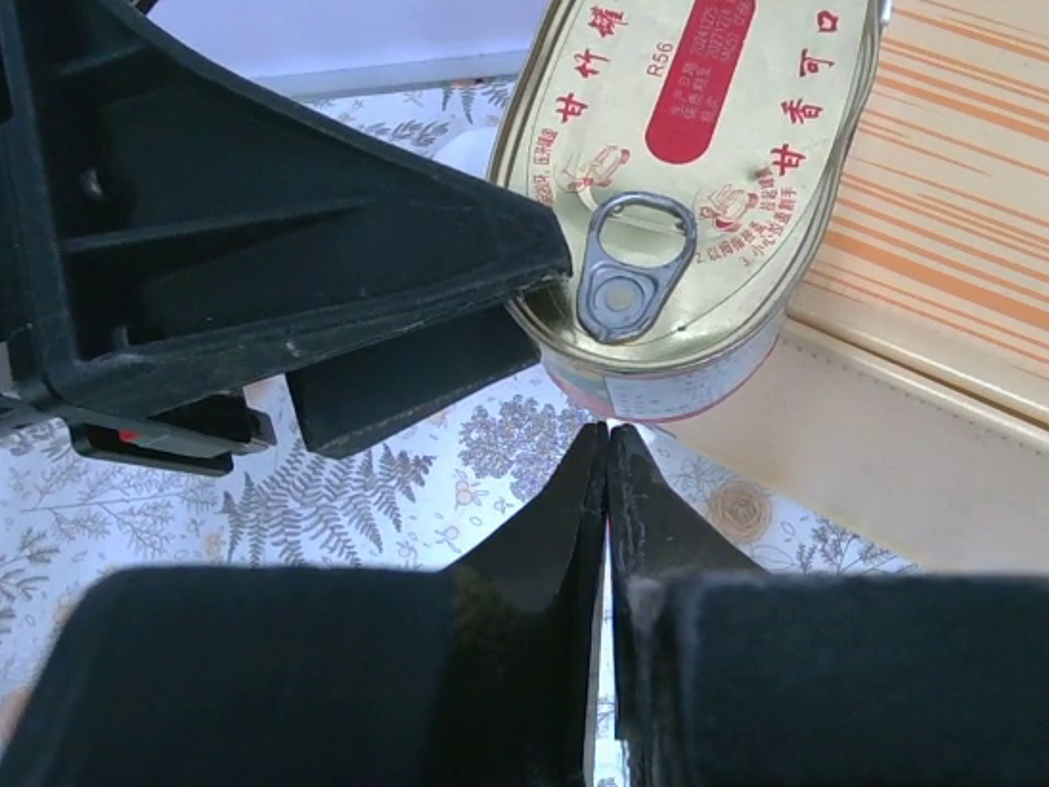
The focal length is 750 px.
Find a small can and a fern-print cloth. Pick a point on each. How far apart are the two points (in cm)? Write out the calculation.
Small can: at (693, 89), depth ≈ 15.0 cm
Fern-print cloth: at (422, 496), depth ≈ 49.9 cm
Gap across the image ≈ 21.1 cm
Depth gap = 49.9 - 15.0 = 34.9 cm
Total distance = √(gap across the image² + depth gap²) = √(21.1² + 34.9²) = 40.8 cm
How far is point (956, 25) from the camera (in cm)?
20.3
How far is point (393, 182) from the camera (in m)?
0.136
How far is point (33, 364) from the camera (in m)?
0.118
